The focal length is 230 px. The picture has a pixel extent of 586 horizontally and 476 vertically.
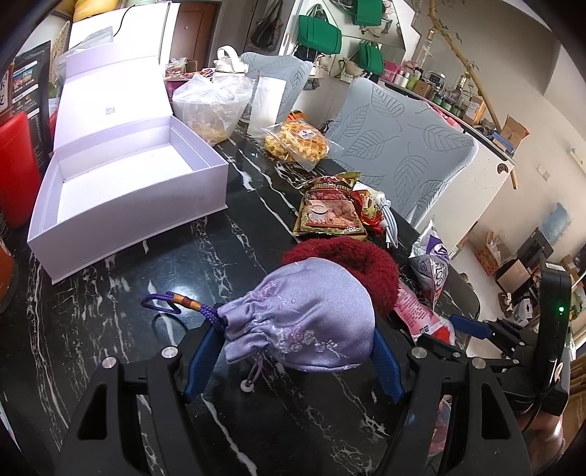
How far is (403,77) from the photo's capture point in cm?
116.5

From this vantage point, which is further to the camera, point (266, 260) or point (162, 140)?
point (162, 140)

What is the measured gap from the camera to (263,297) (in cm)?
9.7

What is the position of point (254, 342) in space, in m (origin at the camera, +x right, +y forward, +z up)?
(-0.016, 0.088, -0.040)

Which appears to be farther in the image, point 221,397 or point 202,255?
point 202,255

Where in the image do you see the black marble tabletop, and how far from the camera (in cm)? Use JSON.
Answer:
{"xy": [128, 278], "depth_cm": 16.1}

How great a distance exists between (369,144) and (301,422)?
2.162ft

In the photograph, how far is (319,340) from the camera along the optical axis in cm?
8.7

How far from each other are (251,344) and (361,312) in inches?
1.94

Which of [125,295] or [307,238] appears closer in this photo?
[125,295]

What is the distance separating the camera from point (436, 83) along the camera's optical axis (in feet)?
3.451

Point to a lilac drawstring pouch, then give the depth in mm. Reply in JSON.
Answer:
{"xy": [304, 322], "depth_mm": 86}

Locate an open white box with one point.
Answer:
(121, 190)

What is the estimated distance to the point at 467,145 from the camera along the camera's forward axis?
383mm

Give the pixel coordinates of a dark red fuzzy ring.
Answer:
(352, 260)

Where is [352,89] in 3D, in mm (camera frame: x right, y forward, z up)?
(192, 567, 504)

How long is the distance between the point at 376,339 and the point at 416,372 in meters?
0.027

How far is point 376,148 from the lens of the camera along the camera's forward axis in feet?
1.864

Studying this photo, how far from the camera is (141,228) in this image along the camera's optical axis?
0.597 ft

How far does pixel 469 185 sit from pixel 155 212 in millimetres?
1632

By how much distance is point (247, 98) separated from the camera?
33.6 centimetres
